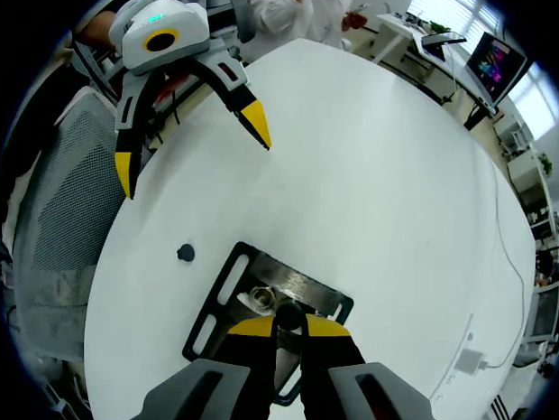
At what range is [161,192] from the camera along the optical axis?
20.4cm

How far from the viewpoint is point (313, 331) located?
82 millimetres

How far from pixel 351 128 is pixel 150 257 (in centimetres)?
30.8

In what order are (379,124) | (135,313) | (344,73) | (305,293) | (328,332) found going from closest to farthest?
(328,332), (305,293), (135,313), (379,124), (344,73)

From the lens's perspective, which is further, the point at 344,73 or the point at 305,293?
the point at 344,73

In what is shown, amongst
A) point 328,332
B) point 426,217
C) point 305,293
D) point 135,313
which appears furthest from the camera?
point 426,217

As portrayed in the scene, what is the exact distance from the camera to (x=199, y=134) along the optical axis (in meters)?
0.231

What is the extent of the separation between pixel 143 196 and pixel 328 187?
231mm

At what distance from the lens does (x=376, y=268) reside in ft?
0.600

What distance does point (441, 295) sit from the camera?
17.0 centimetres

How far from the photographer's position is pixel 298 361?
0.435 ft

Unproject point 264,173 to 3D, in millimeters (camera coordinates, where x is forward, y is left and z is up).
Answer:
(213, 17, 41)

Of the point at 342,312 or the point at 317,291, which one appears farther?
the point at 342,312

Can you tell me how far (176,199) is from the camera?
0.662 feet

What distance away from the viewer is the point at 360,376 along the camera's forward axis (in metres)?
0.043

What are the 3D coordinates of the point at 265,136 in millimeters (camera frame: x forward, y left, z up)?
(165, 13, 67)

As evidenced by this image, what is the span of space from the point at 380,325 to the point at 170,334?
9.30 inches

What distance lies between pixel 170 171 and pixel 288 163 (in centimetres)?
14.9

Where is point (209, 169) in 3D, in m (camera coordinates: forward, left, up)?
(0.214, 0.083, 0.049)

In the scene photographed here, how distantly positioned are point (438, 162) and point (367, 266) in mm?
235

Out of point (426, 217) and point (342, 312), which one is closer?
point (342, 312)

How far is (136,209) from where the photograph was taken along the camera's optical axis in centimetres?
19.8

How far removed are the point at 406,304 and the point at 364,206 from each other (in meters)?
0.131
